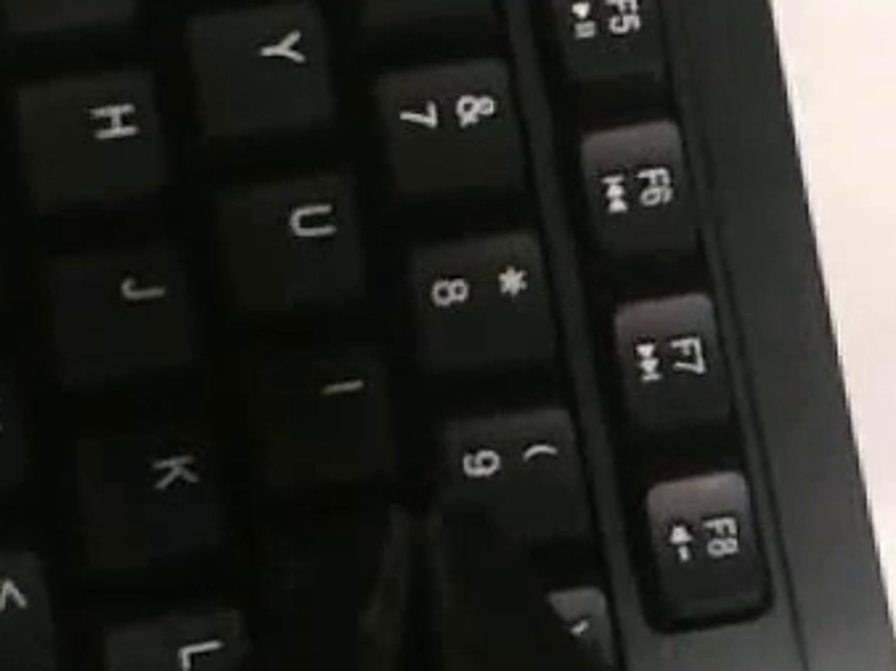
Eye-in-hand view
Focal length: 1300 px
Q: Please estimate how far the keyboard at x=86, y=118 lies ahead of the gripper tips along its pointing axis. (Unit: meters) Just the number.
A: 0.038
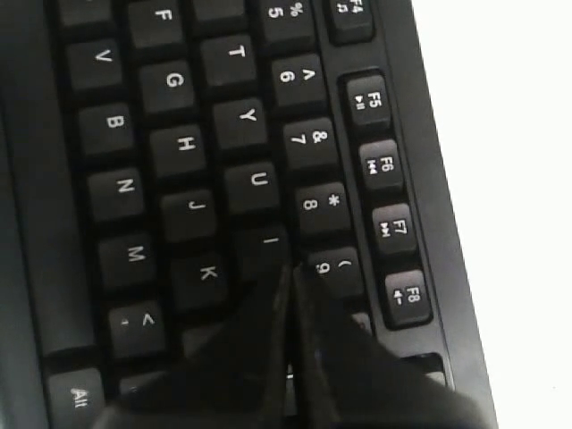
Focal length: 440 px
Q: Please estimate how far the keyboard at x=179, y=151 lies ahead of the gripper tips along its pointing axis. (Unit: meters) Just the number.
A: 0.024
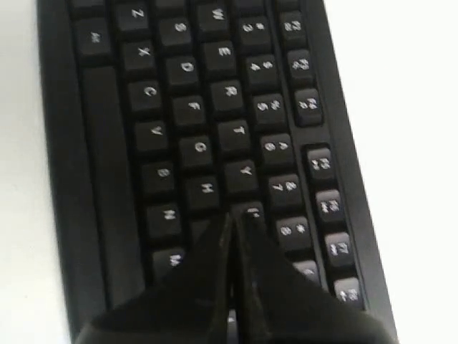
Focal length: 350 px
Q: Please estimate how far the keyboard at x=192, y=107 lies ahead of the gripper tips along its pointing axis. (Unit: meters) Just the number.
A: 0.064
